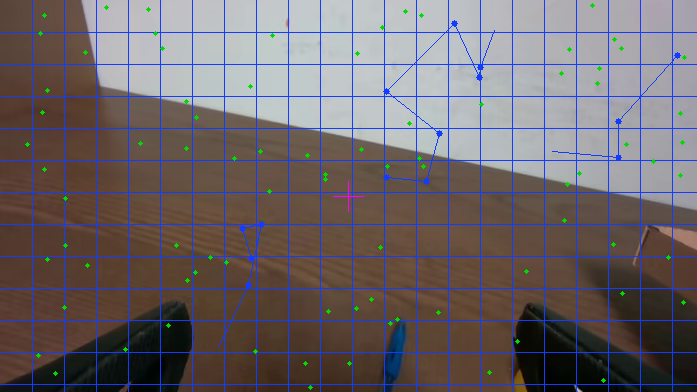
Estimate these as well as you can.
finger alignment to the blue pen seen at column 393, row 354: 0.034 meters to the right, 0.157 meters down
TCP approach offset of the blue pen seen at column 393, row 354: 0.120 meters
